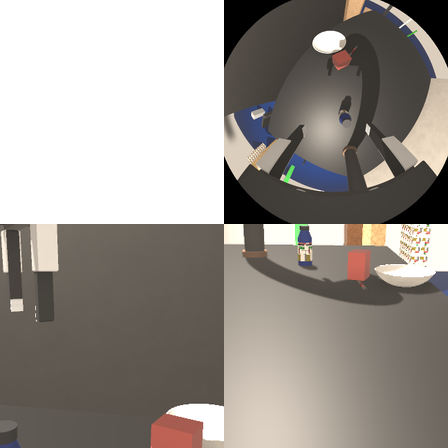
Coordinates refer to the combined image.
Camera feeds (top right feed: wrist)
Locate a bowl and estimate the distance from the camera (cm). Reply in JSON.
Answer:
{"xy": [329, 42], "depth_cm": 25.7}

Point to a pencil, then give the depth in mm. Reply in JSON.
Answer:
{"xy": [353, 50], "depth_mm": 269}

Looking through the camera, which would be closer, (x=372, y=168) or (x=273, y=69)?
(x=273, y=69)

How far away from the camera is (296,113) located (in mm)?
352

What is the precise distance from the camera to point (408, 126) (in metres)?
0.389

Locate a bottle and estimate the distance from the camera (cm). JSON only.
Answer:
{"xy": [345, 117], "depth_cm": 25.2}

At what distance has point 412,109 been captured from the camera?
354mm

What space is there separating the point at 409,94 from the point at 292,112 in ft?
2.438

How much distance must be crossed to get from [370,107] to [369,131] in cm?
27.5

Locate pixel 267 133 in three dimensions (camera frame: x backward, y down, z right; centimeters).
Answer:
(-146.8, 62.5, -200.3)

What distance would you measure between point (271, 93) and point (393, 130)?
1151mm

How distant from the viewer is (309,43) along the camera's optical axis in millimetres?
528

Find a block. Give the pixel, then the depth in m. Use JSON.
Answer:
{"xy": [341, 59], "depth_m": 0.227}

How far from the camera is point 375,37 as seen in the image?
0.781 ft

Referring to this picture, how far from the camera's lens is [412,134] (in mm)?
371

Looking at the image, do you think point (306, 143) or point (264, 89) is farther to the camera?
point (264, 89)

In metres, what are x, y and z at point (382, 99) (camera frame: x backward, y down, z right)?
(-0.338, -0.067, 0.249)

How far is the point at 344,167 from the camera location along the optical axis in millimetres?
467

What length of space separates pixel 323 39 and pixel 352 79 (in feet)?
0.873

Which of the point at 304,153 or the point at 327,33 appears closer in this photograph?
the point at 327,33

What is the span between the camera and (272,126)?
37.3 centimetres
